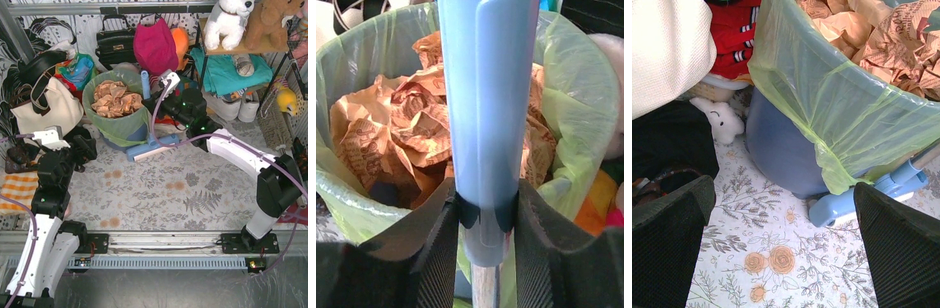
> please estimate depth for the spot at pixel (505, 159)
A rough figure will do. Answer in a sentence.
The depth is 102 mm.
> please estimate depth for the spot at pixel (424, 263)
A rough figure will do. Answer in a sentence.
The depth is 64 mm.
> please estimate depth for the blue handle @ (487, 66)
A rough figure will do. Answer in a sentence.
The depth is 78 mm.
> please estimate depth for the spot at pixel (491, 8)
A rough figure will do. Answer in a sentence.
The depth is 69 mm.
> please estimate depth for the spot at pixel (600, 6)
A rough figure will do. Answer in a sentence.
The depth is 393 mm.
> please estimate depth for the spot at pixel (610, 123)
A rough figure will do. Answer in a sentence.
The depth is 205 mm.
